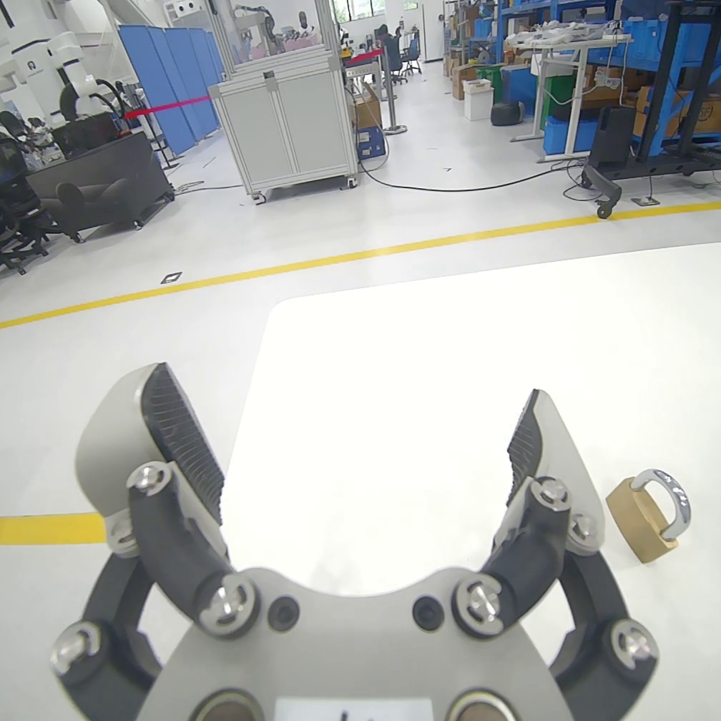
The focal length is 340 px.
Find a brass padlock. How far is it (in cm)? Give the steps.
Position in the image: (643, 526)
Endpoints: (633, 478), (674, 548)
Size in the image = √((674 - 633)² + (548 - 478)²) = 81 px
Actual size ≈ 4.4 cm
Depth = focal length × actual size / size in the image = 340 × 4.4 / 81 = 18.5 cm
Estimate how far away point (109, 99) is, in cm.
287.5
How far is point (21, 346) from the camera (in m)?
1.98
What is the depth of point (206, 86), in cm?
519.7
